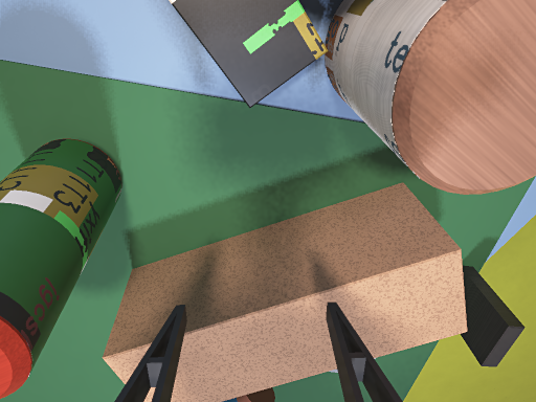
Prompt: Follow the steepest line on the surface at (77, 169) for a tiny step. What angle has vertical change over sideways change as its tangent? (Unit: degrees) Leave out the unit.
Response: 90

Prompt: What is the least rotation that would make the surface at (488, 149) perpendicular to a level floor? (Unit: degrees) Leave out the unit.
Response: 90

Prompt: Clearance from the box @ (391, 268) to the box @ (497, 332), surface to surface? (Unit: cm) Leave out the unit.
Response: 4.2

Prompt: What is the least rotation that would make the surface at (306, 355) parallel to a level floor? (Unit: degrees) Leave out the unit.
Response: 0

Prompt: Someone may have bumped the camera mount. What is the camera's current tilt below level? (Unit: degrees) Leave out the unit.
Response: 60

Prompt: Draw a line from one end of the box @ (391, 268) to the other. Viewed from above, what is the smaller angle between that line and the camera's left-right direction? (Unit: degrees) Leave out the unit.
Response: 18

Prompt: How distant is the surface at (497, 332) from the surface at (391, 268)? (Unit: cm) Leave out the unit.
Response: 11.8

